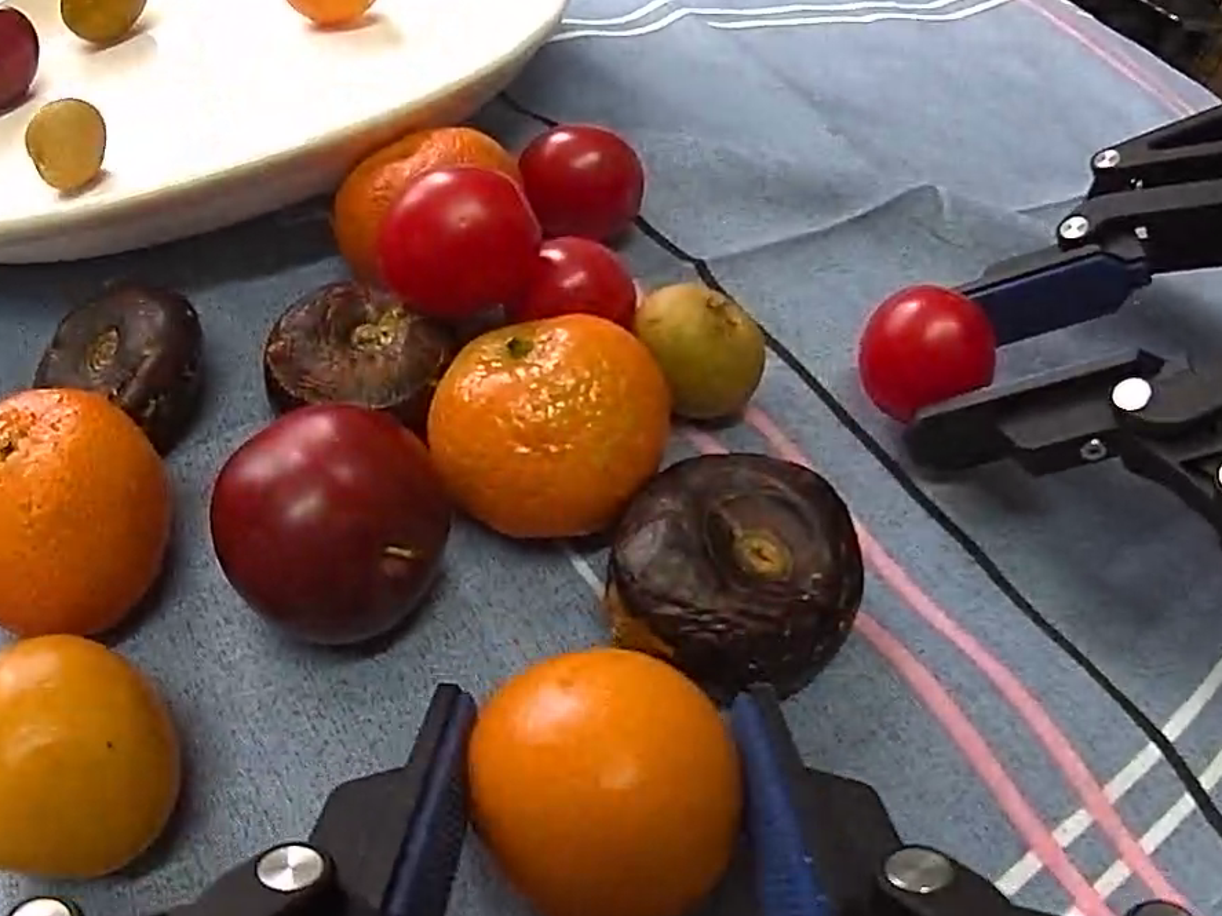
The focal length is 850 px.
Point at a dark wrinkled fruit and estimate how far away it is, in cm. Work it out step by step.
Location: (732, 573)
Edges: (628, 507), (848, 631)
Size in pixels = sqrt((848 - 628)^2 + (631 - 507)^2) = 253 px
Actual size: about 4.1 cm
Depth = focal length * actual size / size in pixels = 850 * 4.1 / 253 = 13.8 cm
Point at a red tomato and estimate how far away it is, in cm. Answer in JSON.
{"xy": [930, 343], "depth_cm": 15.8}
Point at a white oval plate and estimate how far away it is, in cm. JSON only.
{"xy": [234, 108], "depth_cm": 23.0}
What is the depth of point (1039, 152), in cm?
27.4
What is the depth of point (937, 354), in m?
0.16
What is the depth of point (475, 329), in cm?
16.5
